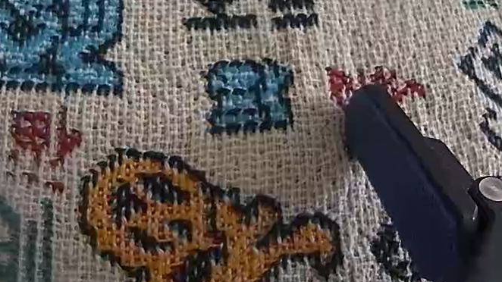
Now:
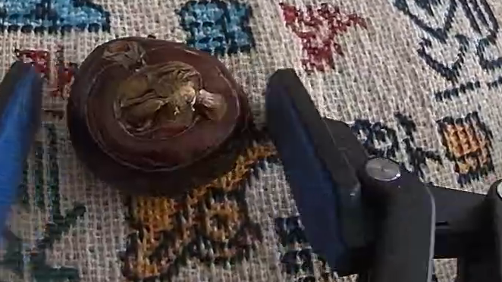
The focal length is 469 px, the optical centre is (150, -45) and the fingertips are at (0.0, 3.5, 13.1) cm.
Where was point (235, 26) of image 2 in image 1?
[271, 95]
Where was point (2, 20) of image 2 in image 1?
[1, 74]
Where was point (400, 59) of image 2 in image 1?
[460, 136]
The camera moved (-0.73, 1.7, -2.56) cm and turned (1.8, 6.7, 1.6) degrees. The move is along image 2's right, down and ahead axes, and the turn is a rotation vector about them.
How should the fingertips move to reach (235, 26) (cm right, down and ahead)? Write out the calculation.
Same point in image 1: (271, 95)
Lens distortion: significant, but it mostly cancels in the depth
Without the rotation = (271, 95) rotated by (-1.8, -6.7, -1.6) degrees = (219, 105)
Shift in y = 105 - 26 = 79 px
Pixels from centre = 105 - (-45) = 150 px
Depth = (focal length · move down - pixels from centre · move ahead) / shift = (469 · 1.7 - 150 · (-2.56)) / 79 = (797.3 - (-384)) / 79 = 1181.3 / 79 = 15.0 cm
Right of the camera = (x - centre x) · depth / focal length = (235 - 150) · 15.0 / 469 = 2.7 cm
Down from the camera = (y - centre y) · depth / focal length = (26 - (-45)) · 15.0 / 469 = 2.3 cm
From the fingertips = (right, down, depth) - fingertips = (2.7, 2.3, 15.0) - (0.0, 3.5, 13.1) = (2.7, -1.2, 1.9) cm
Would closing now pinch that exact spot? no
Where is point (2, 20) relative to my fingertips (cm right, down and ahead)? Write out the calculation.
Same point in image 1: (1, 74)
Lens distortion: significant, but it mostly cancels in the depth
Without the rotation = (1, 74) rotated by (-1.8, -6.7, -1.6) degrees = (-60, 101)
Shift in y = 101 - 20 = 81 px
Pixels from centre = 101 - (-45) = 146 px
Depth = (focal length · move down - pixels from centre · move ahead) / shift = (469 · 1.7 - 146 · (-2.56)) / 81 = (797.3 - (-373.76)) / 81 = 1171.06 / 81 = 14.5 cm
Right of the camera ≈ -4.7 cm
Down from the camera ≈ 2.1 cm
From the fingertips = (right, down, depth) - fingertips = (-4.7, 2.1, 14.5) - (0.0, 3.5, 13.1) = (-4.7, -1.4, 1.4) cm
Would closing now pinch that exact spot? no
